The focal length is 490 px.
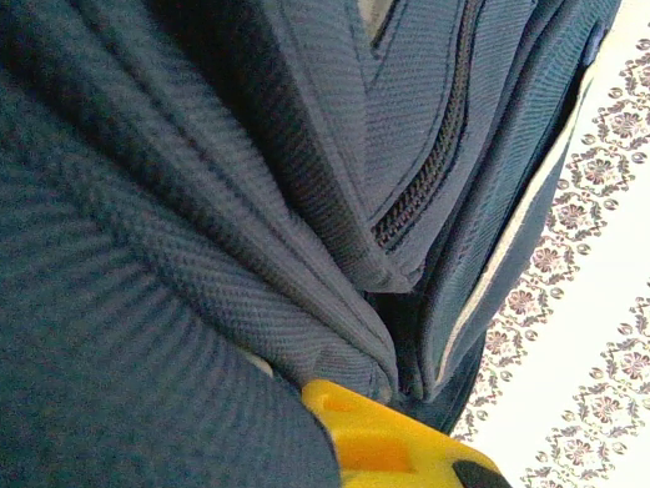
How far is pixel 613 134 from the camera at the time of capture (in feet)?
1.952

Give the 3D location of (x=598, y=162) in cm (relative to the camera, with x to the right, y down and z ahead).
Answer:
(32.3, -9.7, 60.0)

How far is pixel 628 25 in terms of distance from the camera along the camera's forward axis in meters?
0.592

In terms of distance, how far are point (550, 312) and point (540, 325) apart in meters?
0.019

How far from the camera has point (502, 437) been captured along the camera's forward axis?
2.066 ft

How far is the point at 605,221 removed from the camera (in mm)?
594

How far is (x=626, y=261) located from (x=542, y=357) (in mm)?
147

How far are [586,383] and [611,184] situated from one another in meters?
0.234

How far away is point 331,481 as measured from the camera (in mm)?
60

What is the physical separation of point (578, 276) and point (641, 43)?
0.922ft

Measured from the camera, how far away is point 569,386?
600 mm

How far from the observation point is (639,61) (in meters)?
0.586

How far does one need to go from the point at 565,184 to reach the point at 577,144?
50 millimetres

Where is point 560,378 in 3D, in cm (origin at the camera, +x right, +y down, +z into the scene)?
(27.8, 15.9, 60.5)

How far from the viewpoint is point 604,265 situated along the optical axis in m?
0.592

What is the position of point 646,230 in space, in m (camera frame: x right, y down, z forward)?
(0.361, -0.016, 0.575)

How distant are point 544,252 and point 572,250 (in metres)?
0.030

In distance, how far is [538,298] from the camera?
62.1 centimetres
